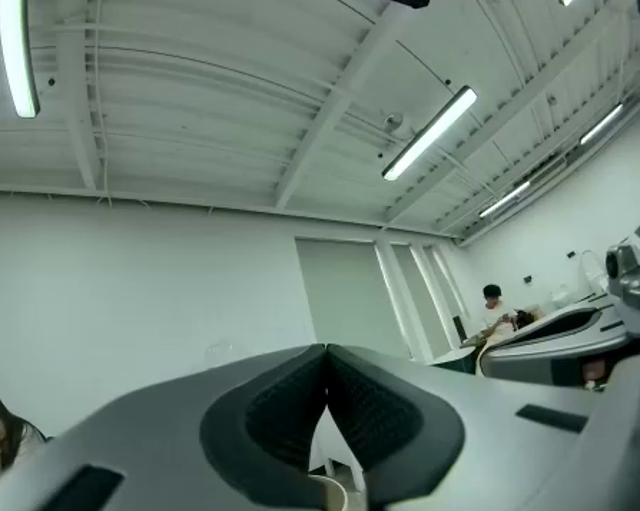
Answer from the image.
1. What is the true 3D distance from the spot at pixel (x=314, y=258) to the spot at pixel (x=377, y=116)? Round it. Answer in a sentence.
As the crow flies, the spot at pixel (x=314, y=258) to the spot at pixel (x=377, y=116) is 1.7 metres.
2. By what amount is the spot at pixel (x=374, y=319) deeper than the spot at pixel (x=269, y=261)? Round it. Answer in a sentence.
The range offset of the spot at pixel (x=374, y=319) beyond the spot at pixel (x=269, y=261) is 0.4 metres.
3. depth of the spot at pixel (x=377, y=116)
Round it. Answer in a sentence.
From the lens, the spot at pixel (x=377, y=116) is about 1.7 metres away.
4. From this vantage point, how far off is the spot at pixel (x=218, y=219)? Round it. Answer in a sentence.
The spot at pixel (x=218, y=219) sits 2.2 metres from the camera.
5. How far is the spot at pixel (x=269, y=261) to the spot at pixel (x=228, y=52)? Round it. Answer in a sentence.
As the crow flies, the spot at pixel (x=269, y=261) to the spot at pixel (x=228, y=52) is 1.9 metres.
